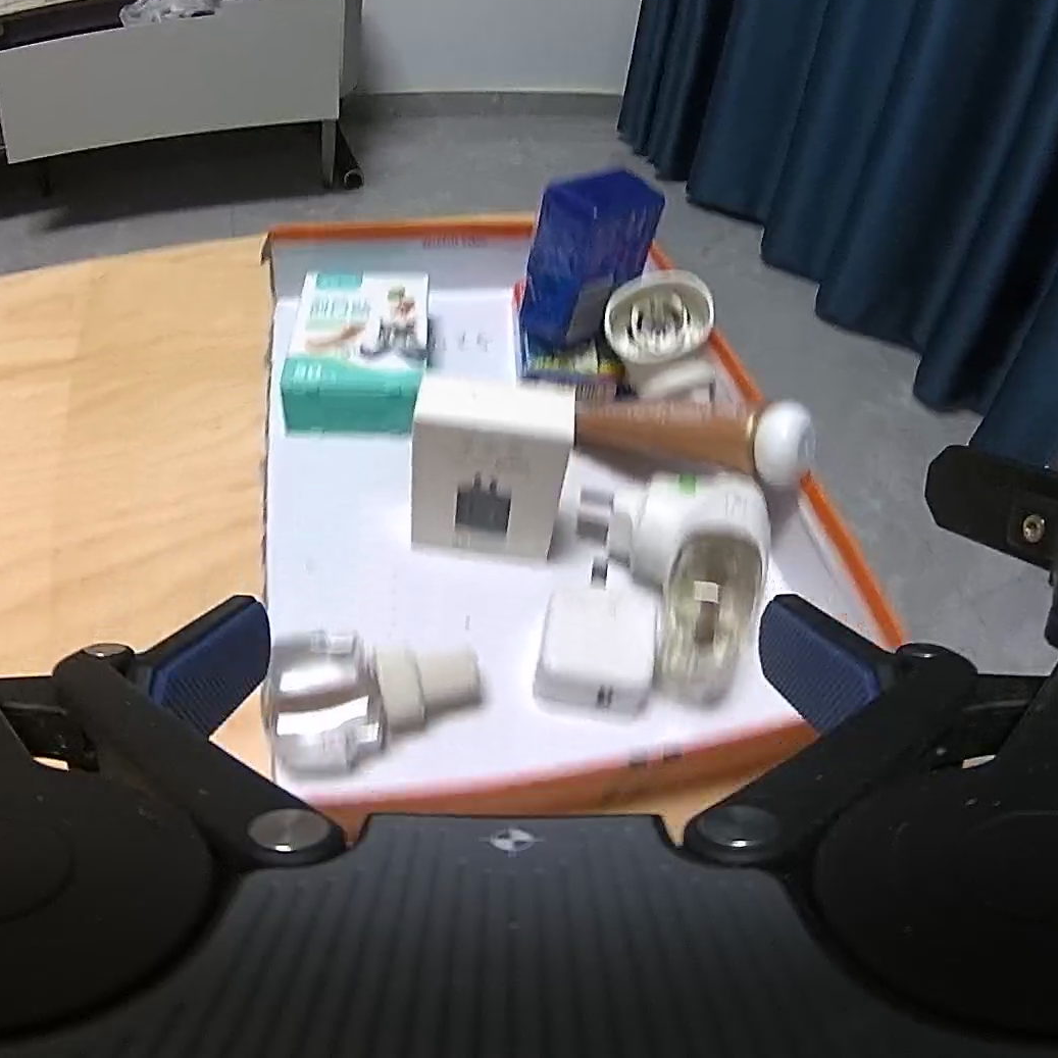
Of the teal bandage box at (358, 351) and the white box at (489, 447), nearest the camera position is the white box.
A grasp on the white box at (489, 447) requires a jaw opening of about 5.6 cm.
The true width of the teal bandage box at (358, 351) is 6.8 cm.
